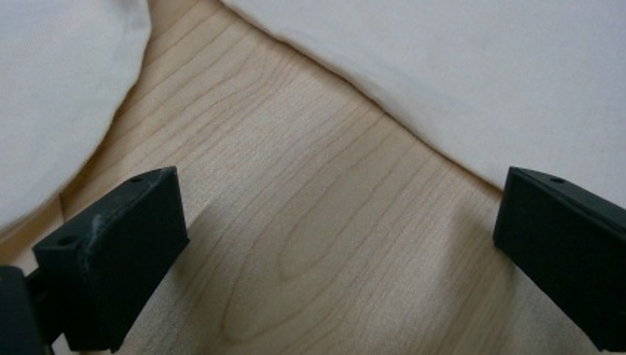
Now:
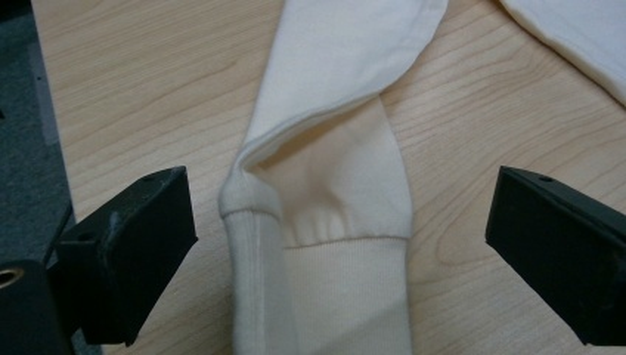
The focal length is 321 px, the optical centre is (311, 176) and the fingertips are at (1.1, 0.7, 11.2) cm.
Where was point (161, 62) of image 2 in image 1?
out of view
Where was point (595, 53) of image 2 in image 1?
[331, 41]
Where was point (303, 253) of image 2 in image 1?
out of view
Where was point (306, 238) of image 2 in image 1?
out of view
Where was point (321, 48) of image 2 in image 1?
out of view
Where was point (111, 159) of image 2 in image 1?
out of view
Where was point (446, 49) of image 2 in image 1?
[157, 80]
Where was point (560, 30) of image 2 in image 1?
[289, 18]
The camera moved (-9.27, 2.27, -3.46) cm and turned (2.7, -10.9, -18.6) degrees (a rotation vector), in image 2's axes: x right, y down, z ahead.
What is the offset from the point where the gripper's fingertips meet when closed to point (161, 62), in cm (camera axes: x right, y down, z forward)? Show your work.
In image 1: out of view, so can't triangulate
Estimated depth ≈ 16.7 cm
Right of the camera = (x − centre x) × depth / focal length = (161 − 311) × 16.7 / 321 = -7.8 cm
Down from the camera = (y − centre y) × depth / focal length = (62 − 176) × 16.7 / 321 = -5.9 cm
Offset = (right, down, depth) − fingertips = (-7.8, -5.9, 16.7) − (1.1, 0.7, 11.2) = (-8.9, -6.6, 5.5) cm
Would closing now pinch that exact spot? no
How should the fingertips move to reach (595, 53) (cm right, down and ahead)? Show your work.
In image 1: (331, 41)
Lens distortion: small
Corrected for the turn = (331, 41) rotated by (-2.7, 10.9, 18.6) degrees = (433, 77)
Disparity in x = 433 − 595 = -162 px
Pixels from centre = 433 − 311 = 122 px
Depth = (focal length × move right − pixels from centre × move ahead) / disparity = (321 × (-9.27) − 122 × (-3.46)) / (-162) = (-2975.67 − (-422.12)) / (-162) = -2553.55 / (-162) = 15.8 cm
Right of the camera = (x − centre x) × depth / focal length = (595 − 311) × 15.8 / 321 = 14.0 cm
Down from the camera = (y − centre y) × depth / focal length = (53 − 176) × 15.8 / 321 = -6.1 cm
Offset = (right, down, depth) − fingertips = (14.0, -6.1, 15.8) − (1.1, 0.7, 11.2) = (12.9, -6.8, 4.6) cm
Would closing now pinch that exact spot? no
